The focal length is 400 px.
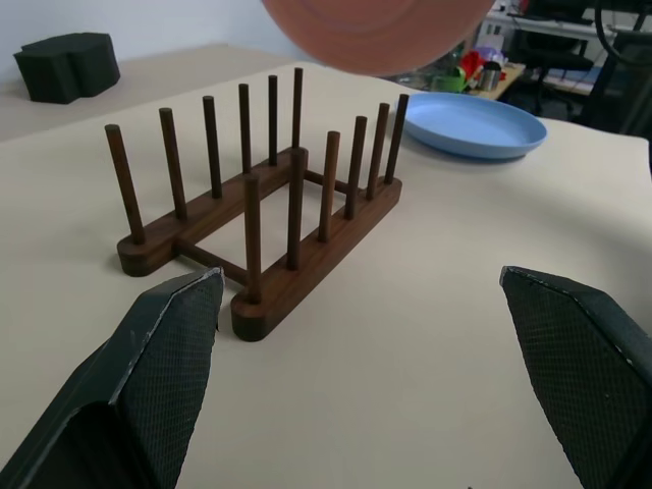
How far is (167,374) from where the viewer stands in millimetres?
70

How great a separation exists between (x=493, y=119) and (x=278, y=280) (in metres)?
0.468

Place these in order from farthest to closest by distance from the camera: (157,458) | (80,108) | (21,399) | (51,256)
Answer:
(80,108) > (51,256) > (21,399) > (157,458)

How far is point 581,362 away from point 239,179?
0.995 feet

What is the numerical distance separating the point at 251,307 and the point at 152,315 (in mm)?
147

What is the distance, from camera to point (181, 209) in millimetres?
278

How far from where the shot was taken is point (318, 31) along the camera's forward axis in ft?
0.915

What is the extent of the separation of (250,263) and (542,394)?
14.8 cm

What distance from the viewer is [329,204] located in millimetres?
255

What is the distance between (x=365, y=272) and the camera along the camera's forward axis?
0.909 ft

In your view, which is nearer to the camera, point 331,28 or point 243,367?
point 243,367

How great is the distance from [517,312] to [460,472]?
4.20 inches

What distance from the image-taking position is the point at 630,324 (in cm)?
6.8

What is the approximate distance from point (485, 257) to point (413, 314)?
94 millimetres

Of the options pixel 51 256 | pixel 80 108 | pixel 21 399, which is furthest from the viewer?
pixel 80 108

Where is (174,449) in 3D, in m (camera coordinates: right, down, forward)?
(-0.027, 0.036, 0.072)

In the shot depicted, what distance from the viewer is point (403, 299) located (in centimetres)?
25.7

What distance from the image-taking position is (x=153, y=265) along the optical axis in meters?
0.258

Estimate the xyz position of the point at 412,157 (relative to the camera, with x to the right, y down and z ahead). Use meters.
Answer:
(0.096, -0.099, 0.446)

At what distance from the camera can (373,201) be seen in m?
0.323

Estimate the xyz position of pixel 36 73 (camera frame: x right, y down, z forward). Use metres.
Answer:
(-0.339, -0.204, 0.470)

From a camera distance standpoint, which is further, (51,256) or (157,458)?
(51,256)
